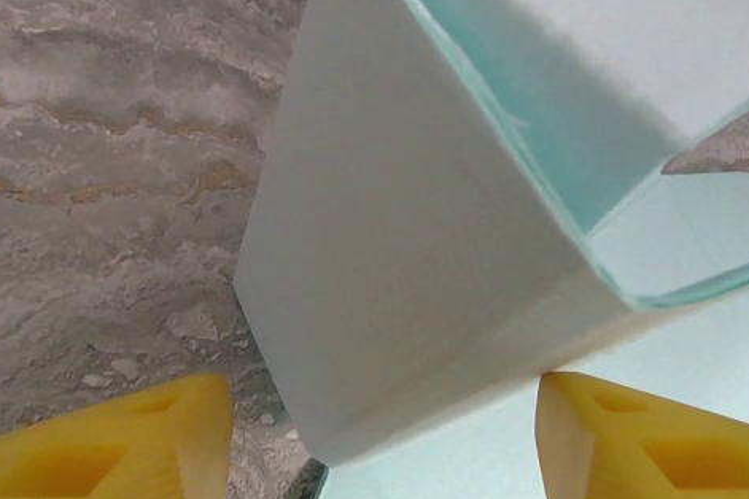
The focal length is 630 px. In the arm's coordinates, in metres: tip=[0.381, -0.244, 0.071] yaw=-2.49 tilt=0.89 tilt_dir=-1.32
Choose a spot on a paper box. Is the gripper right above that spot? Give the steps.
Paper box: pixel (414, 270)
Going straight down, the gripper lands at: (363, 409)
Error right in the picture ≈ -0.008 m (measured parallel to the ground, though from here the point appears right of the landing spot)
Error up in the picture ≈ 0.015 m
Picture right, in the arm's axes = (cos(yaw), sin(yaw)) = (cos(-2.49), sin(-2.49)) = (-0.795, -0.606)
Picture up, in the arm's axes = (-sin(yaw), cos(yaw)) = (0.606, -0.795)
Move = error right · picture right + error up · picture up = -0.008 · (-0.795, -0.606) + 0.015 · (0.606, -0.795) = (0.015, -0.007) m
Target = tip + move = (0.381, -0.244) + (0.015, -0.007) = (0.396, -0.251) m
Length of the move = √(0.015² + (-0.007)²) = 0.017 m
Lined up (within 0.02 m)? 0.017 < 0.02, so yes
